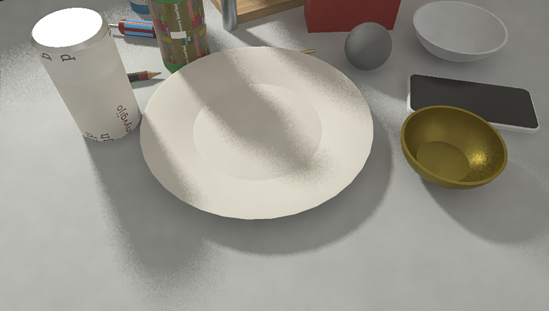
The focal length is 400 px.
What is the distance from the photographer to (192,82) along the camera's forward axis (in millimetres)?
466

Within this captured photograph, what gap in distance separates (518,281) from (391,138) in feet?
0.58

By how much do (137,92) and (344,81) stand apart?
9.65 inches

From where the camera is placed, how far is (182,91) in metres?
0.46

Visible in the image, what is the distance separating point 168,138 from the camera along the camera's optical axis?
0.41 m

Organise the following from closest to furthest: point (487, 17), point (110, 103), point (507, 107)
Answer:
point (110, 103) → point (507, 107) → point (487, 17)

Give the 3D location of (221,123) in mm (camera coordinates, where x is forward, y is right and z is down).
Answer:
(439, -58, -35)

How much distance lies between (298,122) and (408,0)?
311mm

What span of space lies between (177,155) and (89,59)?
11.8cm

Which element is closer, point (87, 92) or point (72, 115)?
point (87, 92)

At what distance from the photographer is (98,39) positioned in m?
0.34

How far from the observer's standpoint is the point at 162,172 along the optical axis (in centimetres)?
38.0

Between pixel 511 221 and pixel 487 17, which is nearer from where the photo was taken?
pixel 511 221

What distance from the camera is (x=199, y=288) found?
330mm

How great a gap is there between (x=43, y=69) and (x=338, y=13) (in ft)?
1.26

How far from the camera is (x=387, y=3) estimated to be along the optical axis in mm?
522

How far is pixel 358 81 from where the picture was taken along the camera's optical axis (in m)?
0.49

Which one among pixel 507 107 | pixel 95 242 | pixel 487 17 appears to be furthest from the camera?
pixel 487 17

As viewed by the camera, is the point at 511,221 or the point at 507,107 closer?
the point at 511,221

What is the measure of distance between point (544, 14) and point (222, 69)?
0.48 metres

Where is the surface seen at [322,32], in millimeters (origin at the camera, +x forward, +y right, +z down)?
(549, 67, -170)

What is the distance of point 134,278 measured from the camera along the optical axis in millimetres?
334

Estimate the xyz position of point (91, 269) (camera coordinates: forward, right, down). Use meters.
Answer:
(0.339, -0.156, 0.097)
